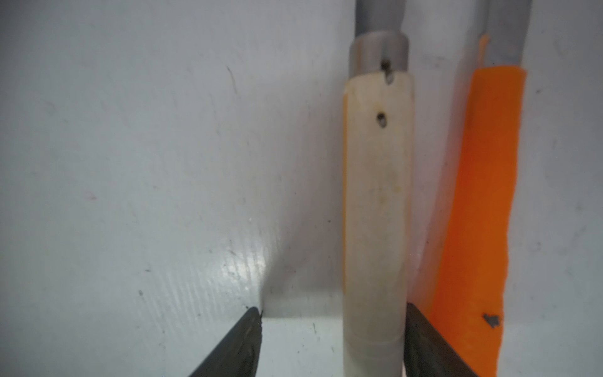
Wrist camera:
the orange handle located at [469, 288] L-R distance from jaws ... 2.0 in right.
